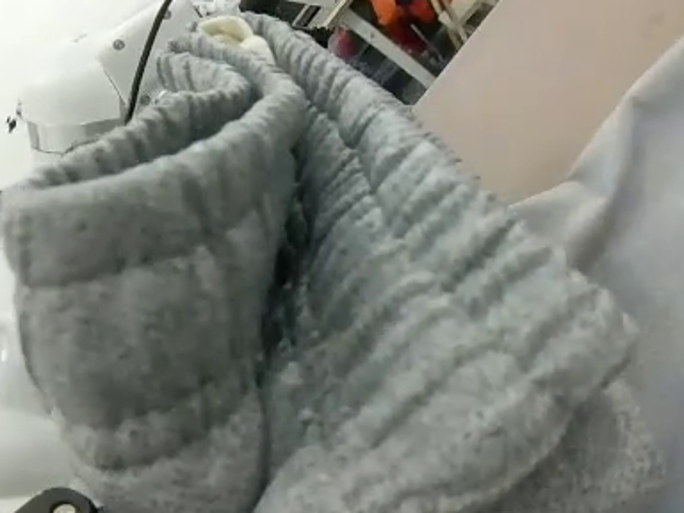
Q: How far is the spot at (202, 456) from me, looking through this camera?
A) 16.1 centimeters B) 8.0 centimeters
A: B
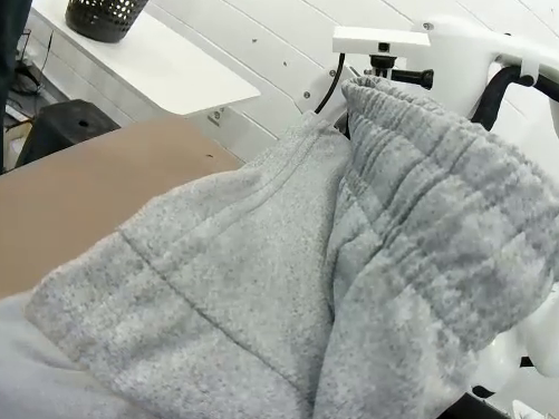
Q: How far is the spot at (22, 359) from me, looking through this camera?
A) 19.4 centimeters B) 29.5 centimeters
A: B
